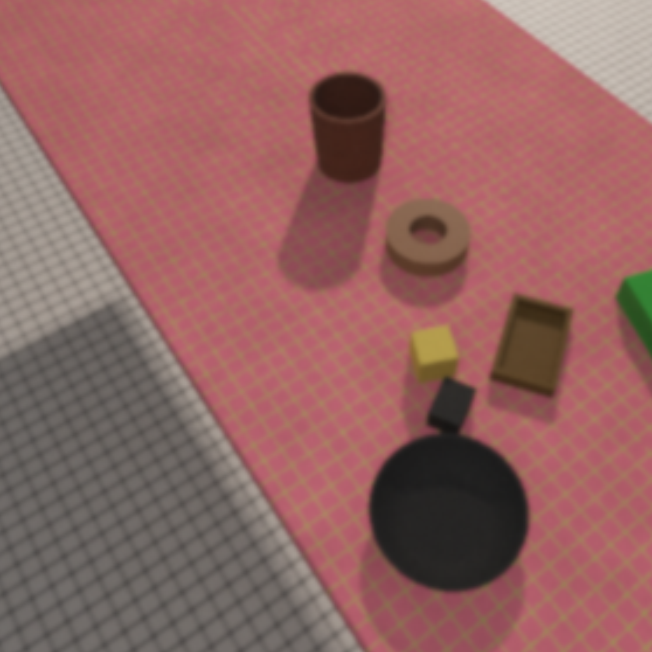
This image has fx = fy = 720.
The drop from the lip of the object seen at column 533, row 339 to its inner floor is 0.008 m.
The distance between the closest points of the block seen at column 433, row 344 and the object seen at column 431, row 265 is 0.067 m.
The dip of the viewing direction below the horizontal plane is 57°.
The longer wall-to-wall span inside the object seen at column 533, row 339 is 0.067 m.
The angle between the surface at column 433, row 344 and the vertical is 90°.
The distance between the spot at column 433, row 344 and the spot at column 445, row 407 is 0.048 m.
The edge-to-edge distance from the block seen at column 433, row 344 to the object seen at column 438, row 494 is 0.050 m.
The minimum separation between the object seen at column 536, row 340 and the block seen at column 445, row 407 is 0.022 m.
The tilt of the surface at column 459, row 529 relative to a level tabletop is 0°.
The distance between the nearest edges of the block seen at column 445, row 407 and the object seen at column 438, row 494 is 0.006 m.
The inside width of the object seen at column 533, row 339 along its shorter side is 0.040 m.
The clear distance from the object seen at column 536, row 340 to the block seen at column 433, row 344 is 0.025 m.
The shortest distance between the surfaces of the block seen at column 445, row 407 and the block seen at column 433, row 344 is 0.007 m.
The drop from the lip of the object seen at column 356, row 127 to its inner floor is 0.069 m.
